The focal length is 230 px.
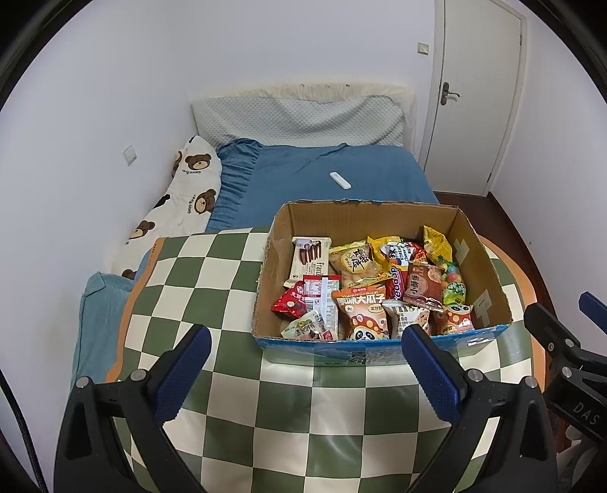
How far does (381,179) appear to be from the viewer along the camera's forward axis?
1.17 m

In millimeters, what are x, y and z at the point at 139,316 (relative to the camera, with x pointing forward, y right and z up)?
(372, -330, -122)

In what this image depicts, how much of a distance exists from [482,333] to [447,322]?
0.07 metres

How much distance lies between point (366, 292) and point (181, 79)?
1670 millimetres

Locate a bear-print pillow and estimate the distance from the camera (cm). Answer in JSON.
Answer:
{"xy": [181, 201], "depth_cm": 105.6}

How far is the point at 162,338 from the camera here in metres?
0.34

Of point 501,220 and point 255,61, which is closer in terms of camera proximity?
point 255,61

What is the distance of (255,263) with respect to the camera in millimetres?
432

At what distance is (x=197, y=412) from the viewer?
0.27m

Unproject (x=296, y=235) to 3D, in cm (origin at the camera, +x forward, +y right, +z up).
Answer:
(44.4, -1.6, 3.8)

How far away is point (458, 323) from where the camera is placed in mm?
266

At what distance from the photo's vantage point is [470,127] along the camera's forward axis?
4.193 feet

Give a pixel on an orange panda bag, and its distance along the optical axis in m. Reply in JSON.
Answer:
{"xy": [364, 315], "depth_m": 0.321}

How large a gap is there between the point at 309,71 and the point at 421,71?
0.75 meters

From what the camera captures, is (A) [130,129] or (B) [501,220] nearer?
(A) [130,129]

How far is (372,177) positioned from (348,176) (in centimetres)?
13.0

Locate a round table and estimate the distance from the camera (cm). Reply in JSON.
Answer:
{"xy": [235, 410], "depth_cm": 27.7}

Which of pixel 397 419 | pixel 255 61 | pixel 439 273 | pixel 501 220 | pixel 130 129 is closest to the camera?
pixel 397 419

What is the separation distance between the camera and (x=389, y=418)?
0.25m

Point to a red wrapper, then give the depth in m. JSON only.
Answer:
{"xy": [290, 303], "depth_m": 0.323}

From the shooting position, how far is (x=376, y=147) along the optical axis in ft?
4.56
